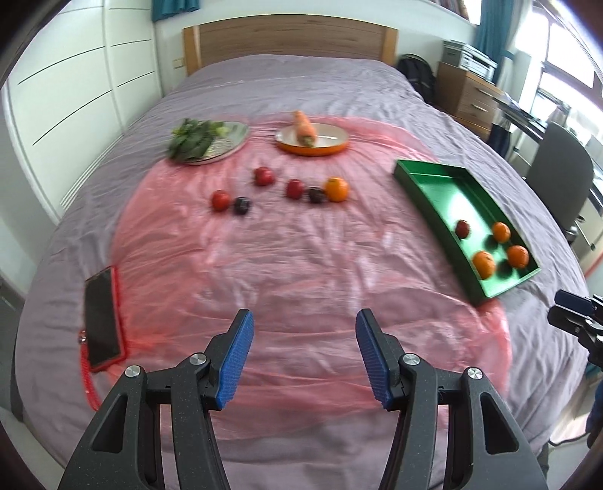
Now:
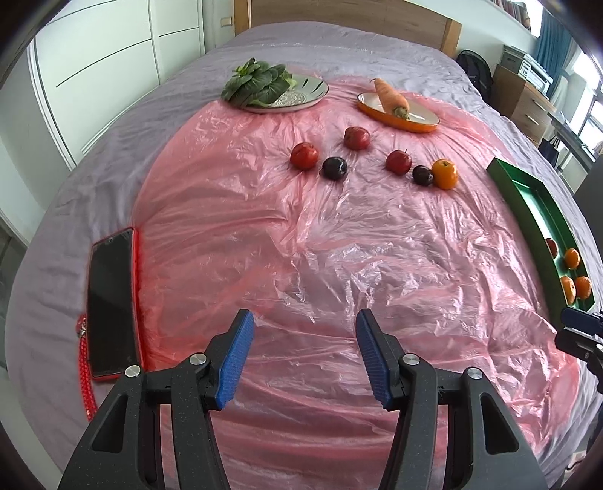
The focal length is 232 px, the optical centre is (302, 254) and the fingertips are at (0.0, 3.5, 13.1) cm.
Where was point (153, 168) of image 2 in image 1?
[121, 222]
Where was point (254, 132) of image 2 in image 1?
[187, 186]
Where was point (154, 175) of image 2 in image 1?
[122, 227]
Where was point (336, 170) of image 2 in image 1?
[239, 207]
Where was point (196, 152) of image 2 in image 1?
[149, 207]
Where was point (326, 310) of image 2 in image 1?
[223, 302]
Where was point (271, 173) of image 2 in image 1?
[196, 218]
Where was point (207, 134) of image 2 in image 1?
[154, 192]
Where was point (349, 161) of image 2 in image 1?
[254, 196]
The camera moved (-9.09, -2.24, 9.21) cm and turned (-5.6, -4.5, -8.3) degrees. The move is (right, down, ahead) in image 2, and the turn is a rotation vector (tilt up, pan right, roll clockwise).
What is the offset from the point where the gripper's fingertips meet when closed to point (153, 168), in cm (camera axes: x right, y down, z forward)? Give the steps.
Same point in image 1: (121, 222)
Lens distortion: too large to triangulate
Depth ~ 22.5 cm
Right of the camera ~ -18.0 cm
Down from the camera ~ -10.4 cm
From the fingertips = (right, down, depth) - fingertips = (-18.0, -10.4, 22.5) - (0.0, 3.5, 13.1) = (-18.0, -13.9, 9.4) cm
Between the fingers? no
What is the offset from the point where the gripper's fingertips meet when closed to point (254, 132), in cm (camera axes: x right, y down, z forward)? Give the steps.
Same point in image 1: (187, 186)
Lens distortion: too large to triangulate
Depth ~ 26.9 cm
Right of the camera ~ -6.3 cm
Down from the camera ~ -16.0 cm
From the fingertips = (right, down, depth) - fingertips = (-6.3, -16.0, 26.9) - (0.0, 3.5, 13.1) = (-6.3, -19.5, 13.8) cm
Between the fingers? no
